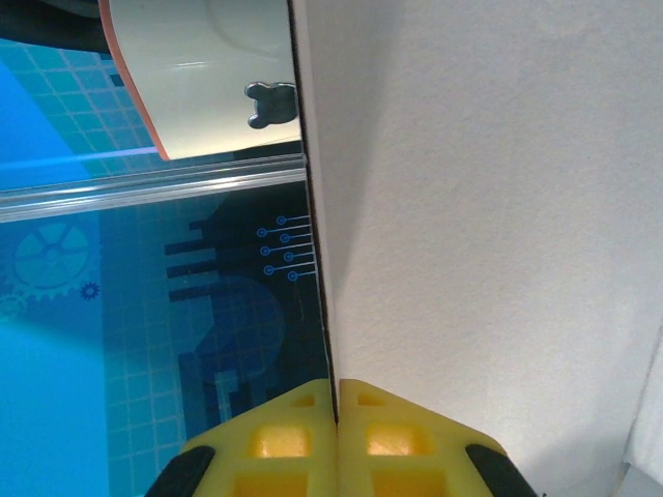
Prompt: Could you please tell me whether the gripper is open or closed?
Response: The gripper looks closed, with its fingertips brought together.

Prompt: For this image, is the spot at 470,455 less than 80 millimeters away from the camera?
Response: Yes

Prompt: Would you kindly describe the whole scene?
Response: A pale, plain surface fills the right side of the view, while a blue surface printed with a grid and gear shapes lies on the left. A shiny metallic strip crosses the left side, and above it is a cream-coloured item with an orange edge and a silvery bear-head shape. Yellow gripper parts reach in from the bottom.

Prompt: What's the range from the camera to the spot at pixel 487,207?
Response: 93 millimeters

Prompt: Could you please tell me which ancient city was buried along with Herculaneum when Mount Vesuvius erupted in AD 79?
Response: Pompeii

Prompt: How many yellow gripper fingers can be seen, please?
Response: Two yellow fingers

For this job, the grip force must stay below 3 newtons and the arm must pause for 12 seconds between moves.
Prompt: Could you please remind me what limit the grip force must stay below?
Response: 3 newtons

